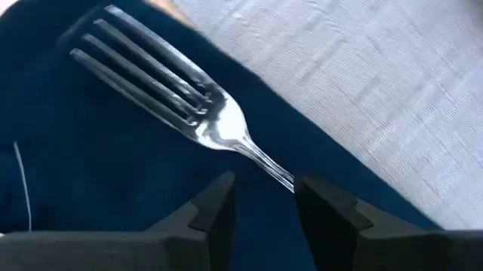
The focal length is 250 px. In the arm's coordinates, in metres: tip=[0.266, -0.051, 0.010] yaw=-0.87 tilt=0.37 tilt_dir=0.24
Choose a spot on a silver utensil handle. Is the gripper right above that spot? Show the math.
Silver utensil handle: at (249, 149)
Spot straight below the gripper: (260, 176)
Offset right in the picture ≈ -0.005 m
Offset up in the picture ≈ 0.012 m
Picture right, in the arm's axes = (cos(yaw), sin(yaw)) = (cos(-0.87), sin(-0.87)) = (0.645, -0.764)
Picture up, in the arm's axes = (-sin(yaw), cos(yaw)) = (0.764, 0.645)
Move = offset right × picture right + offset up × picture up = -0.005 × (0.645, -0.764) + 0.012 × (0.764, 0.645) = (0.006, 0.012) m
Target = tip + move = (0.266, -0.051) + (0.006, 0.012) = (0.272, -0.039) m
Length of the move = √(0.006² + 0.012²) = 0.013 m
Lined up (within 0.02 m)? 0.013 < 0.02, so yes
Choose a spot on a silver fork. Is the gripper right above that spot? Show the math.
Silver fork: at (212, 124)
Spot straight below the gripper: (260, 176)
Offset right in the picture ≈ -0.023 m
Offset up in the picture ≈ 0.025 m
Picture right, in the arm's axes = (cos(yaw), sin(yaw)) = (cos(-0.87), sin(-0.87)) = (0.645, -0.764)
Picture up, in the arm's axes = (-sin(yaw), cos(yaw)) = (0.764, 0.645)
Move = offset right × picture right + offset up × picture up = -0.023 × (0.645, -0.764) + 0.025 × (0.764, 0.645) = (0.004, 0.034) m
Target = tip + move = (0.266, -0.051) + (0.004, 0.034) = (0.270, -0.017) m
Length of the move = √(0.004² + 0.034²) = 0.034 m
Lined up (within 0.02 m)? 0.034 ≥ 0.02, so no
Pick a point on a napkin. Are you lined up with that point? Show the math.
Napkin: at (116, 168)
Spot straight below the gripper: (260, 176)
Offset right in the picture ≈ -0.068 m
Offset up in the picture ≈ 0.003 m
Picture right, in the arm's axes = (cos(yaw), sin(yaw)) = (cos(-0.87), sin(-0.87)) = (0.645, -0.764)
Picture up, in the arm's axes = (-sin(yaw), cos(yaw)) = (0.764, 0.645)
Move = offset right × picture right + offset up × picture up = -0.068 × (0.645, -0.764) + 0.003 × (0.764, 0.645) = (-0.042, 0.054) m
Target = tip + move = (0.266, -0.051) + (-0.042, 0.054) = (0.224, 0.003) m
Length of the move = √((-0.042)² + 0.054²) = 0.068 m
Lined up (within 0.02 m)? 0.068 ≥ 0.02, so no
